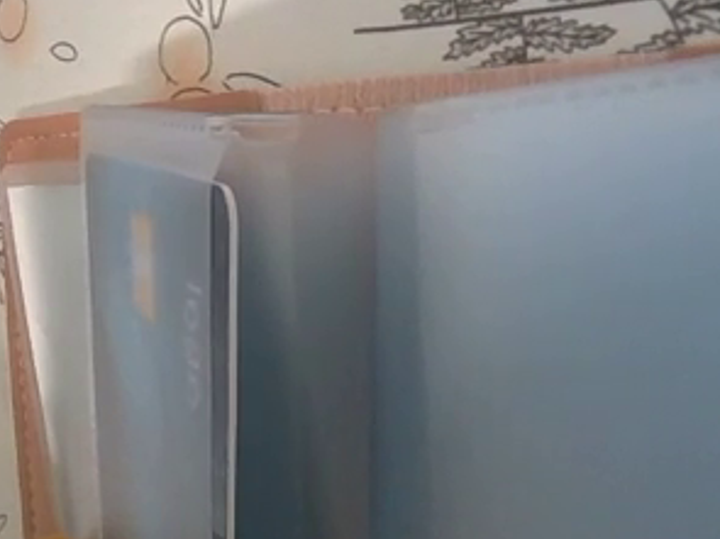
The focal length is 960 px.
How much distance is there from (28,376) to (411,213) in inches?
3.05

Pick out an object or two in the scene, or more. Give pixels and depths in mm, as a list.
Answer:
- card [159,401]: 97 mm

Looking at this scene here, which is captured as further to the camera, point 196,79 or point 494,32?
point 196,79

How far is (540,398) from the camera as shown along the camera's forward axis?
94 millimetres

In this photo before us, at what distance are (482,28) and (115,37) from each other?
5.6 cm

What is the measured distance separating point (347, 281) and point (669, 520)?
3.8 centimetres

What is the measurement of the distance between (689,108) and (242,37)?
55 mm

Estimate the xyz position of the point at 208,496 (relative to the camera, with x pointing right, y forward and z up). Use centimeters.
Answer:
(-1.5, 9.2, -2.2)

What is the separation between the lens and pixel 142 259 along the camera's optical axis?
0.318 feet

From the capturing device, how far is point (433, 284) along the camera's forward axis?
99mm

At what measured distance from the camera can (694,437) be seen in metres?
0.087

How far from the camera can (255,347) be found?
9.3 centimetres

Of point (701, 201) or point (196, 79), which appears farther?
point (196, 79)

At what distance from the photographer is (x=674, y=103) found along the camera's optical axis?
85 mm

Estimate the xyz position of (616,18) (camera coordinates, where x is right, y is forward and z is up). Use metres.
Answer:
(0.023, 0.092, 0.022)

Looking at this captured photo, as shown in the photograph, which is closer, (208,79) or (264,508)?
(264,508)

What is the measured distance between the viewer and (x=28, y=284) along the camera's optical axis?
0.467 feet

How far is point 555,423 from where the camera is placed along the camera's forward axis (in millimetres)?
93
